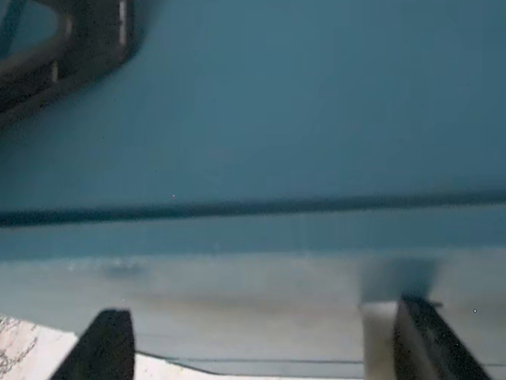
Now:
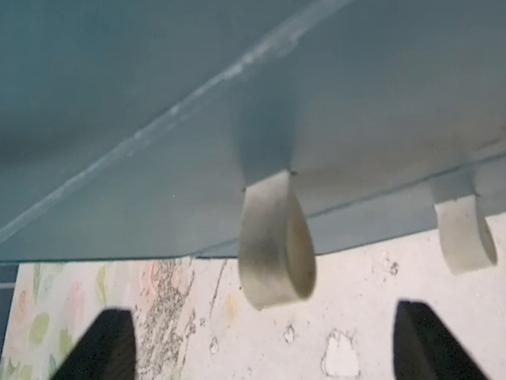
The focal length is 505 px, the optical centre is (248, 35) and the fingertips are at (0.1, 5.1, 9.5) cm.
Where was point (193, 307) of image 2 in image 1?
[24, 377]
